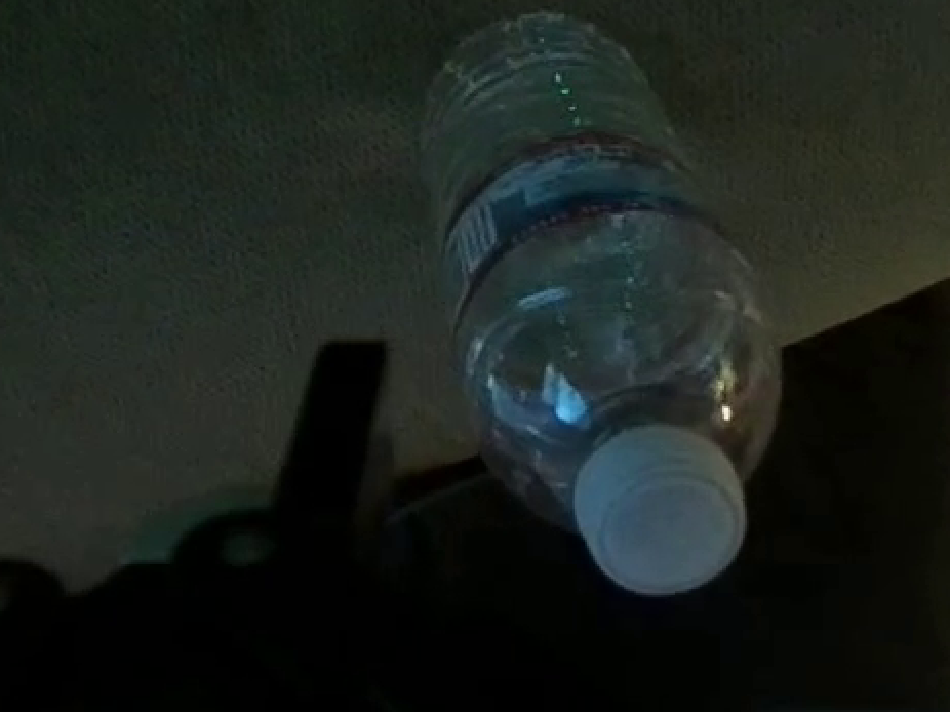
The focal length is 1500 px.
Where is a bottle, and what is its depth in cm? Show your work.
Pixel: (616, 343)
Edge pixels: (453, 347), (747, 262)
Size in pixels = √((747 − 453)² + (347 − 262)²) = 306 px
Actual size ≈ 6.0 cm
Distance from the camera = focal length × actual size / size in pixels = 1500 × 6.0 / 306 = 29.4 cm
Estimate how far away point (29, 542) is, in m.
0.510
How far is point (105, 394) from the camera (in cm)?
47.4
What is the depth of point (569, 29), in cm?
41.2
